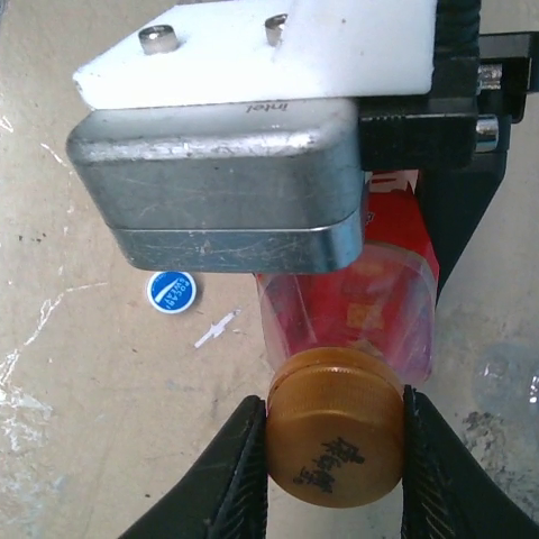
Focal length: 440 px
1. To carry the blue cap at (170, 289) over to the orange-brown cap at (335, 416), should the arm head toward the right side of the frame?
Yes.
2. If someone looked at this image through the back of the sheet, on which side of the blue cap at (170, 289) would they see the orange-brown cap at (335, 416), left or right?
Left.
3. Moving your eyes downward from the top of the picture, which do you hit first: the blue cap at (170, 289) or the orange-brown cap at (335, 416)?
The blue cap.
